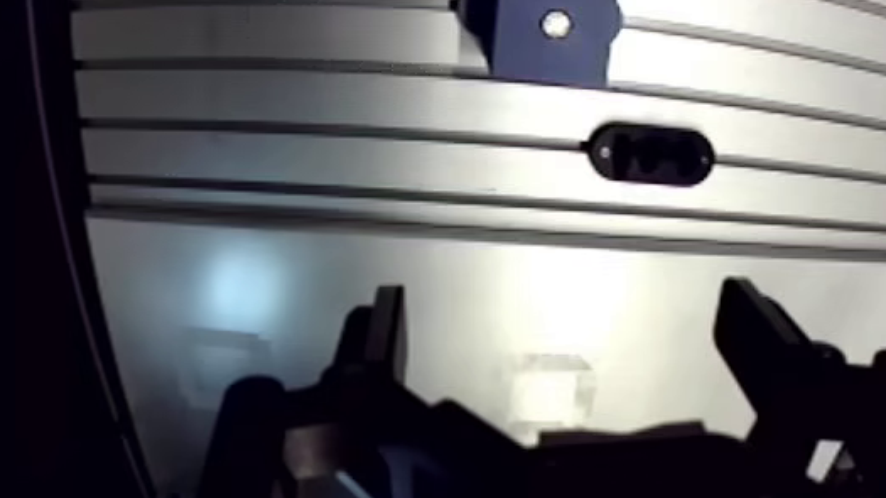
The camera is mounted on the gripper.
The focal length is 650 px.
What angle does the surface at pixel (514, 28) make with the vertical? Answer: 88 degrees.
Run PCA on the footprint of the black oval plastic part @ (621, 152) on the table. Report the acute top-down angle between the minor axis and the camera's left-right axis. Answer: 88 degrees.
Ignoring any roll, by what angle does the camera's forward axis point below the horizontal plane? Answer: 65 degrees.
